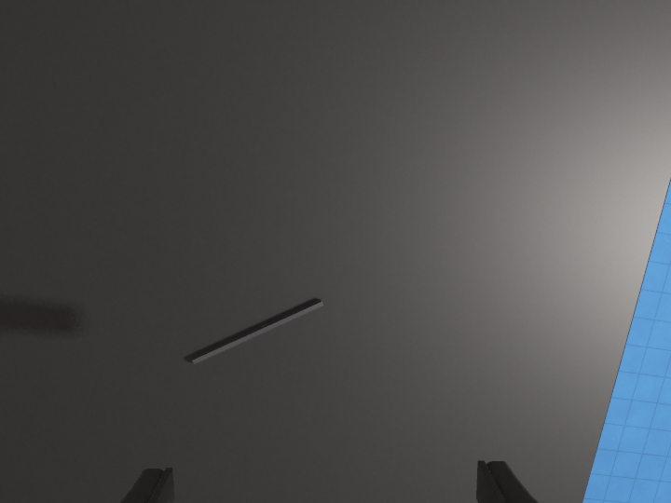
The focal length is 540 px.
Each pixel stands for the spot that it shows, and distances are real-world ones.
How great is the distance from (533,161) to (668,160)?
61mm

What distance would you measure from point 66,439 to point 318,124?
6.68 inches

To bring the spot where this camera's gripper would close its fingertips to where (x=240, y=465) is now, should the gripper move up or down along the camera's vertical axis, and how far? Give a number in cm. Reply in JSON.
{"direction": "down", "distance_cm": 3.6}

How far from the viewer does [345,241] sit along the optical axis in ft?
0.741

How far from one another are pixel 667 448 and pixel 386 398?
111.5cm

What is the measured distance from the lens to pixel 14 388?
0.223m

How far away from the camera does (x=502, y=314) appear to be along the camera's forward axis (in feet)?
0.785

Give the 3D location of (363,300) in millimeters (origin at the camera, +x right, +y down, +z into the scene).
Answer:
(12, 21, 231)

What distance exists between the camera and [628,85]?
226mm

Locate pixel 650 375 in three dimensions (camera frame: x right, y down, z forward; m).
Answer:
(0.614, 0.243, 1.052)

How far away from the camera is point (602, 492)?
3.574ft

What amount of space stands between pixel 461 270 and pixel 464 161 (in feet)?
0.153

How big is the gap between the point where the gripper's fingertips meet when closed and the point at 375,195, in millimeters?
121

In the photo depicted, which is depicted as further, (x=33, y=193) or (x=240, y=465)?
(x=240, y=465)

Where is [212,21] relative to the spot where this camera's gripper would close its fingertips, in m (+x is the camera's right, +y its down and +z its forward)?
(-0.044, -0.146, 0.067)

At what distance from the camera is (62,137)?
0.680ft

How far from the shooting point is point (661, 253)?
3.304 feet

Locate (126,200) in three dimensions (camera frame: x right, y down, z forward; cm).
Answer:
(-8.3, -2.0, 21.4)

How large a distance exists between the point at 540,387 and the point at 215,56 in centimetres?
20.0

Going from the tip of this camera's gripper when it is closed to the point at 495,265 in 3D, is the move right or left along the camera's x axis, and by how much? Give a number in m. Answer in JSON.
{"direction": "right", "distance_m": 0.072}

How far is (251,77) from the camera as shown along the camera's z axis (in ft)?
0.690

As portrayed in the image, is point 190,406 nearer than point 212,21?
No

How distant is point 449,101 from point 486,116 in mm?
17

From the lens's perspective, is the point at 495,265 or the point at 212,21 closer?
the point at 212,21

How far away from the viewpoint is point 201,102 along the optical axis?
0.689ft
